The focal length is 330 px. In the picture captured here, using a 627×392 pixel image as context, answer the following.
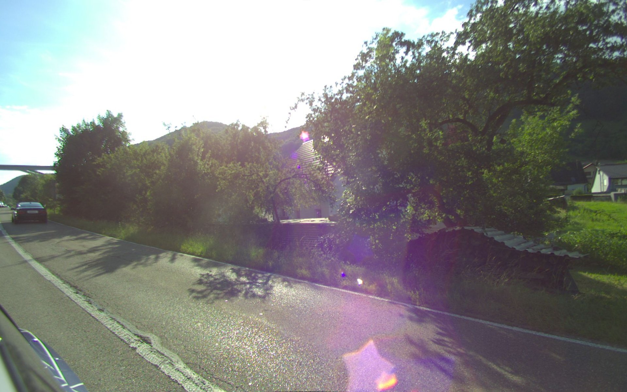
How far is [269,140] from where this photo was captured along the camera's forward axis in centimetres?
2054

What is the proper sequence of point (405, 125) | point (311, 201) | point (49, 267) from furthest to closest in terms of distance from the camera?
point (311, 201)
point (49, 267)
point (405, 125)

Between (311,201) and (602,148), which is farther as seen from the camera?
(311,201)

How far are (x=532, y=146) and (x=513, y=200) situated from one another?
2.71 metres

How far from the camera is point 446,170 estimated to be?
22.6 feet

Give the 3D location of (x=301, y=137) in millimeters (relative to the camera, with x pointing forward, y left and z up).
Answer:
(10405, 238, 1785)

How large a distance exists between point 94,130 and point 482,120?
28.3 metres

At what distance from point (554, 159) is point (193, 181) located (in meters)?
14.3

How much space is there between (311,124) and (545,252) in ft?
21.4

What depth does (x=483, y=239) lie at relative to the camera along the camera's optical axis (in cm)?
696

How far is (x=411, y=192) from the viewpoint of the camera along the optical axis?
7.98 m

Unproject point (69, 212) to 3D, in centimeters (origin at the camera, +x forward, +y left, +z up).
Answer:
(2787, 2047, -143)

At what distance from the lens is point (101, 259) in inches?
322

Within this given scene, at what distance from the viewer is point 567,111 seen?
402 inches

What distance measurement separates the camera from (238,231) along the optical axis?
13751mm

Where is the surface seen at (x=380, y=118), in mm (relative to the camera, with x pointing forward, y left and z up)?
(6703, -1484, 1528)

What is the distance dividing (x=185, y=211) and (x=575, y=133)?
47.5ft

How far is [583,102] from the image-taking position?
24.8 ft

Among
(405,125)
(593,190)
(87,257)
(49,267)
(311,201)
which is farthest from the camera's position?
(593,190)

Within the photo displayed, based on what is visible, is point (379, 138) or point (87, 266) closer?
point (379, 138)

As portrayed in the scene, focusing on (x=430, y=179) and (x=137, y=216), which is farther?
(x=137, y=216)

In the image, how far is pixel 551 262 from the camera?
6.07 metres

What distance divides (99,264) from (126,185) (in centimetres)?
1535
